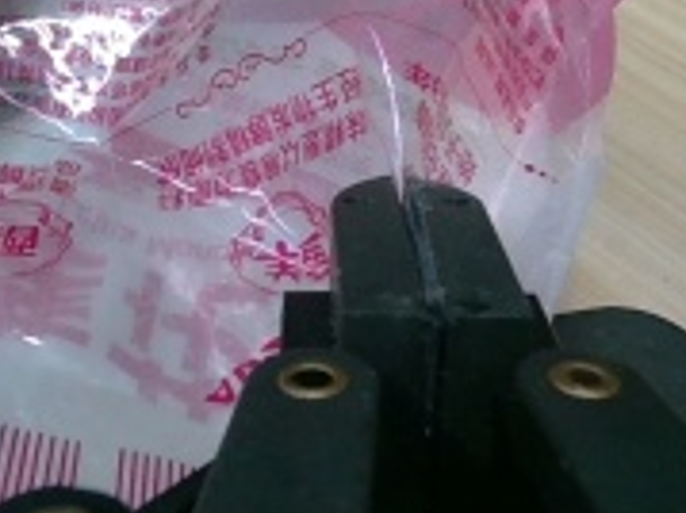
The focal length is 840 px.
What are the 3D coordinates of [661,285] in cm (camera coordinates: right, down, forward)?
(9.0, 0.8, 24.0)

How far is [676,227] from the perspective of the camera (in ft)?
0.817

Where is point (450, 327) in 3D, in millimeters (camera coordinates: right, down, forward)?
(10, 7, 80)

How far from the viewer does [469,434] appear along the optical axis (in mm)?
82

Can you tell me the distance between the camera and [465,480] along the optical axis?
0.272ft

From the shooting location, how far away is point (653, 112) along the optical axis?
273mm

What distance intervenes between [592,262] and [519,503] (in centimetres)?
18.0

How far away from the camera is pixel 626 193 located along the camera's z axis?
25.8 cm

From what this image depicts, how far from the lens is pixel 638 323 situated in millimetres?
145

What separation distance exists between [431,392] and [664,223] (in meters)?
0.190

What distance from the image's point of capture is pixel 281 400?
71 millimetres

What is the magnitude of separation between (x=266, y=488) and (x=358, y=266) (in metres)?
0.033

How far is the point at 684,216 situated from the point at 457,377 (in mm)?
194

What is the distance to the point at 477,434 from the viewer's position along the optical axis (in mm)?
82

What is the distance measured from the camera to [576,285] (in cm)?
24.3

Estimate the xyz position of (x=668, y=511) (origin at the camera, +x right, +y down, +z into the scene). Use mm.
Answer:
(22, 17, 58)
